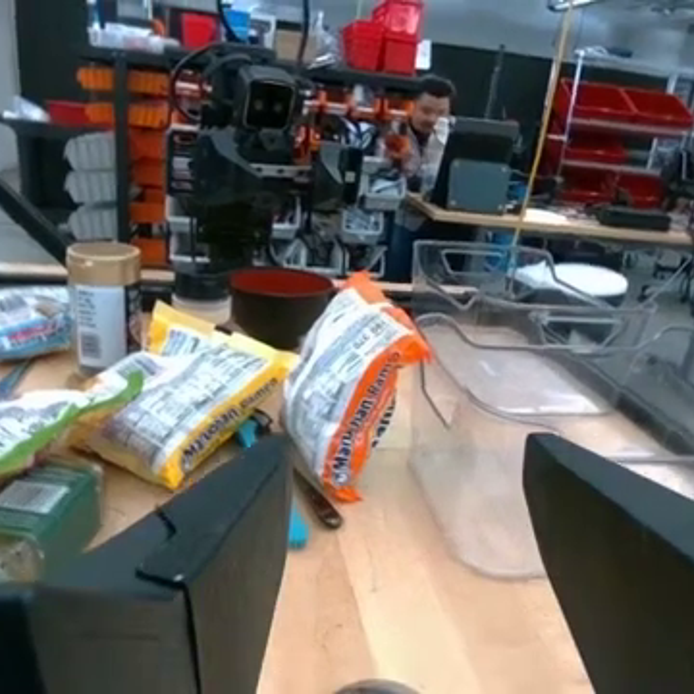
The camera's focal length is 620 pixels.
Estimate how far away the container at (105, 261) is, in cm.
49.0
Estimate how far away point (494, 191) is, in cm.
231.4
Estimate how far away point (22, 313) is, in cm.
55.8
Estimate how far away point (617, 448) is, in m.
0.517
